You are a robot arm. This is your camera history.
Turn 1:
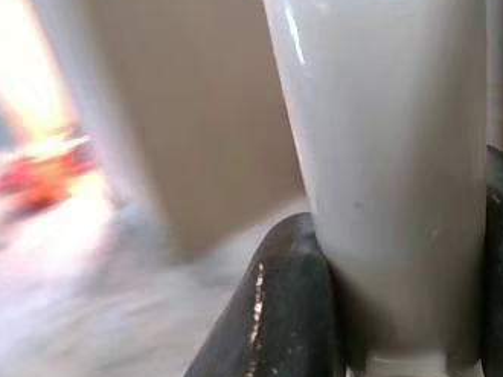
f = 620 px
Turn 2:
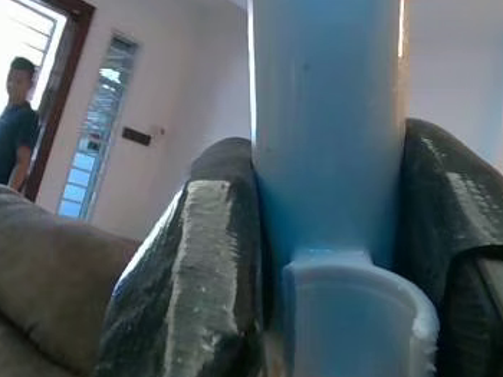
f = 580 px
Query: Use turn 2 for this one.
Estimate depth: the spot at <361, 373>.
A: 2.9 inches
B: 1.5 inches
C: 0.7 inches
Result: A
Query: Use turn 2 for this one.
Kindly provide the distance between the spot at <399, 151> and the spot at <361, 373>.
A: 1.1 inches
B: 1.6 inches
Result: A
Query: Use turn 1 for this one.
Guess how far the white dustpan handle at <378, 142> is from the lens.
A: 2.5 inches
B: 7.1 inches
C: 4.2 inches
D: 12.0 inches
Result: A
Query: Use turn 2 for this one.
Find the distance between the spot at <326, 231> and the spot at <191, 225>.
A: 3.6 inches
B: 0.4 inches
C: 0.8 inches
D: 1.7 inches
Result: C
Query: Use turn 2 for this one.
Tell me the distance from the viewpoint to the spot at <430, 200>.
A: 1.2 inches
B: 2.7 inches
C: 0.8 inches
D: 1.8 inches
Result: B
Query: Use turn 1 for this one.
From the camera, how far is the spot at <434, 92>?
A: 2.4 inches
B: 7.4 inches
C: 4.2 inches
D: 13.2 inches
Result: A
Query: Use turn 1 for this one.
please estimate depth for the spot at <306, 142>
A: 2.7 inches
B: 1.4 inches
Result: A
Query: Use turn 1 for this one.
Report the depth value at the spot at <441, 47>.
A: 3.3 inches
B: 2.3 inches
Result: B
